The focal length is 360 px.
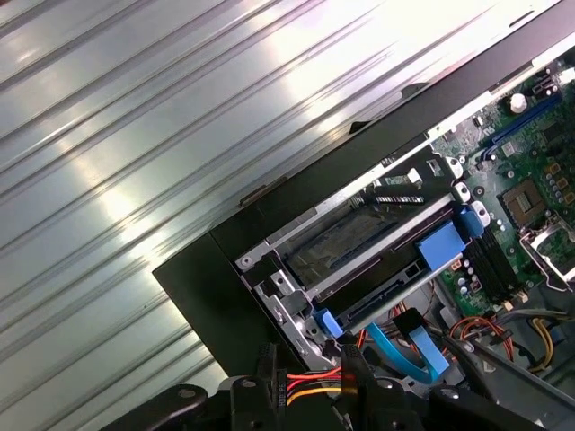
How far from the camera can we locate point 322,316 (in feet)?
0.655

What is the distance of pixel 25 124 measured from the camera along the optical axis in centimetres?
32.1

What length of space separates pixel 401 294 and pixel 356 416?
0.119 meters

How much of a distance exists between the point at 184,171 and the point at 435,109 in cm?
23.6

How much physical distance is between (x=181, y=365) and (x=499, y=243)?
1.157 ft

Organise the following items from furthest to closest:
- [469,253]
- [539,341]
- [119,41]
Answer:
[539,341] → [469,253] → [119,41]

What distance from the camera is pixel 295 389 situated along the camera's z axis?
0.179 m

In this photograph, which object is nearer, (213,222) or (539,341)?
(213,222)

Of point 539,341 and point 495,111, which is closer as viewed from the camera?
point 495,111

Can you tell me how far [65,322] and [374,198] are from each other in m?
0.320

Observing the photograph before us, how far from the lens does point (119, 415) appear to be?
34.8 centimetres

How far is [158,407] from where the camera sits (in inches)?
3.68

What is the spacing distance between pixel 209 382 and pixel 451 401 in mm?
308

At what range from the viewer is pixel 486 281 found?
1.210 ft

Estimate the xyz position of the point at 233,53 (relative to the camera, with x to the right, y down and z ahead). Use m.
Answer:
(-0.053, -0.162, 0.343)

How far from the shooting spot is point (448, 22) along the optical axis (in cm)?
37.1

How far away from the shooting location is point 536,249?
1.216 ft

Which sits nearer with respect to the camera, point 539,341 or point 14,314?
point 14,314

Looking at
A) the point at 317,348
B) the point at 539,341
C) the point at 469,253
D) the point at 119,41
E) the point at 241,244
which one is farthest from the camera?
the point at 539,341

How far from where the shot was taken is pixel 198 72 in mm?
340

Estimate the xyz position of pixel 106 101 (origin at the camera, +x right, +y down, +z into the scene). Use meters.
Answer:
(-0.170, -0.112, 0.330)

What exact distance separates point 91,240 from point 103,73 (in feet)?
0.515

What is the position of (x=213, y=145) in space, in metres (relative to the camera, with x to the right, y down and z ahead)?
(-0.072, -0.073, 0.346)
